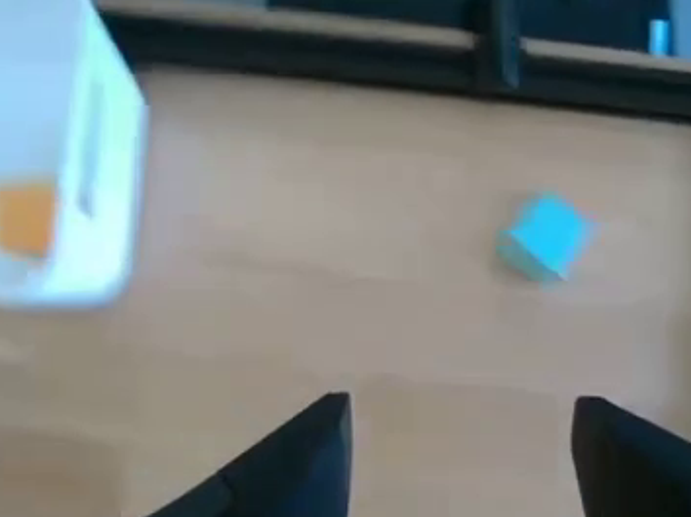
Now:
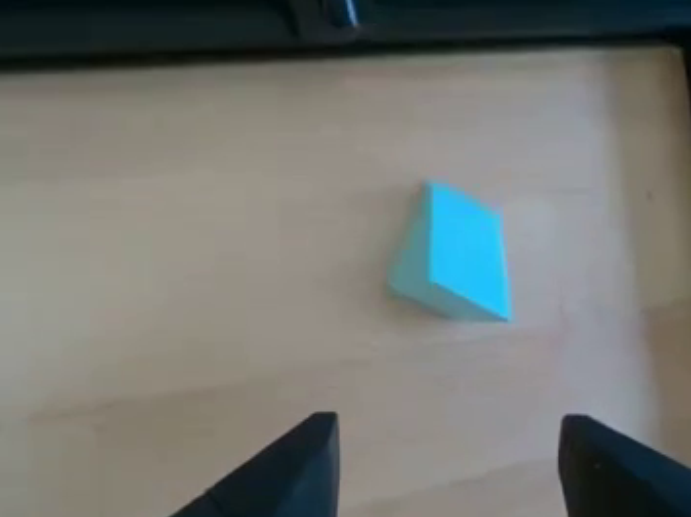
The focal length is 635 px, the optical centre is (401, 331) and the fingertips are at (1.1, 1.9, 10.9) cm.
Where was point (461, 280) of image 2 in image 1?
[547, 257]
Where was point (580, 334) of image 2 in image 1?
[626, 313]
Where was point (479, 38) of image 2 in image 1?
[599, 105]
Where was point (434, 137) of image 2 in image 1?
[552, 164]
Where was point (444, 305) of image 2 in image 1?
[530, 270]
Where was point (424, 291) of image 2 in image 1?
[519, 259]
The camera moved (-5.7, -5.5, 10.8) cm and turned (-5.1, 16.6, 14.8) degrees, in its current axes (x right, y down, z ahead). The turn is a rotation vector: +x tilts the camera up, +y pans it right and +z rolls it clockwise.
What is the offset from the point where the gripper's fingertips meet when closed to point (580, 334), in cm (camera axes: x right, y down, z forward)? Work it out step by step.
In image 1: (626, 313)
Lens distortion: small
Without the rotation = (626, 313) rotated by (5.1, -16.6, -14.8) degrees = (418, 227)
Disparity in x = 418 − 580 = -162 px
Pixels from centre = 418 − 401 = 17 px
Depth = (focal length × move right − pixels from centre × move ahead) / disparity = (635 × (-5.7) − 17 × 10.8) / (-162) = (-3619.5 − 183.6) / (-162) = -3803.1 / (-162) = 23.5 cm
Right of the camera = (x − centre x) × depth / focal length = (580 − 401) × 23.5 / 635 = 6.6 cm
Down from the camera = (y − centre y) × depth / focal length = (334 − 331) × 23.5 / 635 = 0.1 cm
Offset = (right, down, depth) − fingertips = (6.6, 0.1, 23.5) − (1.1, 1.9, 10.9) = (5.5, -1.8, 12.6) cm
Is that point where the fingertips would close? no
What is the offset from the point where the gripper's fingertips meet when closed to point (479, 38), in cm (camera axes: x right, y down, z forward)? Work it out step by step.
In image 1: (599, 105)
Lens distortion: small
Without the rotation = (599, 105) rotated by (5.1, -16.6, -14.8) degrees = (344, 28)
Disparity in x = 344 − 479 = -135 px
Pixels from centre = 344 − 401 = -57 px
Depth = (focal length × move right − pixels from centre × move ahead) / disparity = (635 × (-5.7) − (-57) × 10.8) / (-135) = (-3619.5 − (-615.6)) / (-135) = -3003.9 / (-135) = 22.3 cm
Right of the camera = (x − centre x) × depth / focal length = (479 − 401) × 22.3 / 635 = 2.7 cm
Down from the camera = (y − centre y) × depth / focal length = (38 − 331) × 22.3 / 635 = -10.3 cm
Offset = (right, down, depth) − fingertips = (2.7, -10.3, 22.3) − (1.1, 1.9, 10.9) = (1.6, -12.2, 11.4) cm
Is that point where the fingertips would close? no
